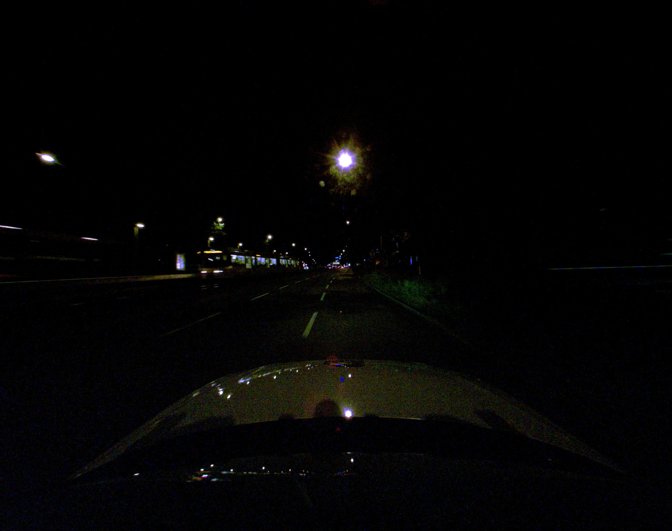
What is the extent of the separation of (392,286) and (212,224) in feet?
149

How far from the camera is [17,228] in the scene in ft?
39.6

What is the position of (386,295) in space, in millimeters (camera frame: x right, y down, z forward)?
(2272, 1505, 12338)

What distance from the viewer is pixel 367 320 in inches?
277

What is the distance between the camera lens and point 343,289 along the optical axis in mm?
16334

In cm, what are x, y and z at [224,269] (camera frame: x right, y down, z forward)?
(-1185, 59, 2569)

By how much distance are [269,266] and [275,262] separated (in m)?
4.26

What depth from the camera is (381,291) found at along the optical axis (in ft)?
46.0

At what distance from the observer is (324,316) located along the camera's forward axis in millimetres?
7674

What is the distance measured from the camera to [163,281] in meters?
21.7

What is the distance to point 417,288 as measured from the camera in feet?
34.7

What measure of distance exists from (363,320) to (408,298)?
3.43 m

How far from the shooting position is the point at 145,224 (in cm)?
3498

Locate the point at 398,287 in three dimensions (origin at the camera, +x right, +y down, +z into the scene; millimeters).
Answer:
(2974, 1182, 12868)

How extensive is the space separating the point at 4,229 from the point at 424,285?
794 inches

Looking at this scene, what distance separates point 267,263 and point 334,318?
32878mm

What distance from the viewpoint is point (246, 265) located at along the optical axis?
30.7 m
